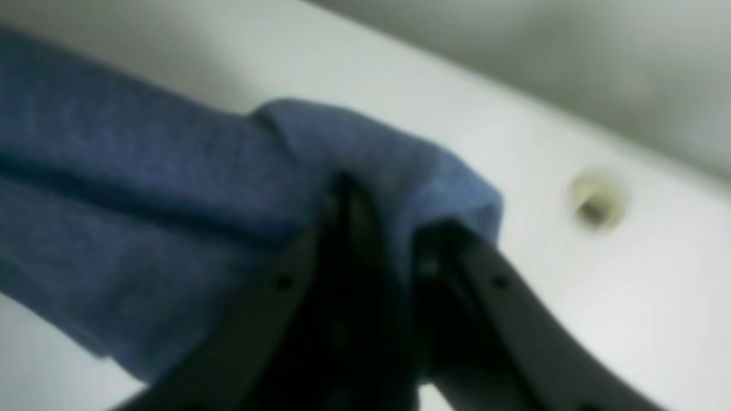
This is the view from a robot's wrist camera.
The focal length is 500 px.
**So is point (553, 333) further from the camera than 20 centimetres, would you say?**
no

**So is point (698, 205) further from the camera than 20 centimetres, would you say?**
yes

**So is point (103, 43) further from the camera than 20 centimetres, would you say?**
yes

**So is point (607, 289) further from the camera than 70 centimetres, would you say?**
no

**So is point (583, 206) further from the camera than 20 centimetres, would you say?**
yes

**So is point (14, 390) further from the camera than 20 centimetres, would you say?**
yes

